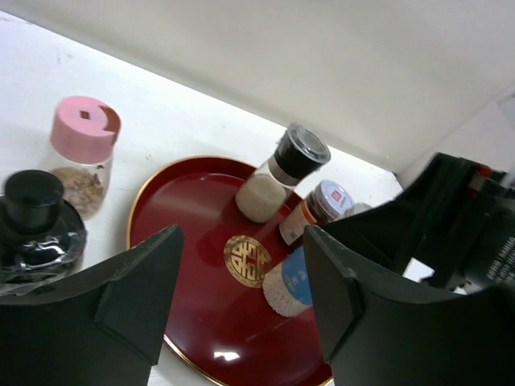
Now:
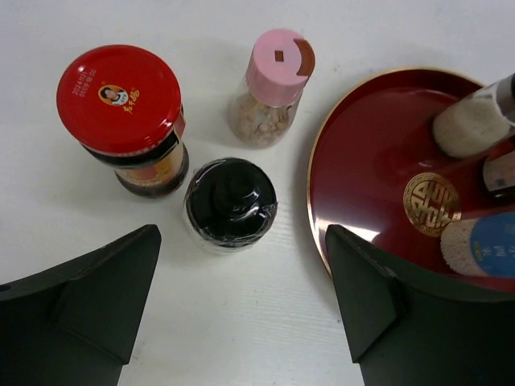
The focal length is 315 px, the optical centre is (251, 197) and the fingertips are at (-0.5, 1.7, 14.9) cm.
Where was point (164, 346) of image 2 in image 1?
out of view
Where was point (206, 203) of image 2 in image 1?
out of view
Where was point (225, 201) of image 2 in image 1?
[15, 211]
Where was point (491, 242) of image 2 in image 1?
[295, 270]
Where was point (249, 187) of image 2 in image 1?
[48, 191]
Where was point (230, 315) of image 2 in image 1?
out of view
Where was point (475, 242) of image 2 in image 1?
[286, 276]
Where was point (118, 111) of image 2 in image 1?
out of view
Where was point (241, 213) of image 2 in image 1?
[39, 233]
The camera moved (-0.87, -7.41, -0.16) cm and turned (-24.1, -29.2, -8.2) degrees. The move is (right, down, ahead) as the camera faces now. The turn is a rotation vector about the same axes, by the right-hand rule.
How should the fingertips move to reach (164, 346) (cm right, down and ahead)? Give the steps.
Same point in image 1: out of view, so can't triangulate
Depth ≈ 27.1 cm
Right of the camera ≈ -7.6 cm
Down from the camera ≈ 13.0 cm
Offset = (right, down, depth) − fingertips = (-7.6, 13.0, 27.1) − (-0.5, 1.7, 14.9) = (-7.1, 11.3, 12.2) cm
If I closed now, would that point be between the fingertips? no
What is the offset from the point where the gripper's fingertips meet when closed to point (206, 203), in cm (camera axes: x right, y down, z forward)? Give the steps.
Same point in image 1: out of view, so can't triangulate
Depth ≈ 18.7 cm
Right of the camera = (x − centre x) × depth / focal length = (206 − 251) × 18.7 / 315 = -2.7 cm
Down from the camera = (y − centre y) × depth / focal length = (203 − 197) × 18.7 / 315 = 0.4 cm
Offset = (right, down, depth) − fingertips = (-2.7, 0.4, 18.7) − (-0.5, 1.7, 14.9) = (-2.2, -1.3, 3.8) cm
If I closed now, would that point be between the fingertips? no
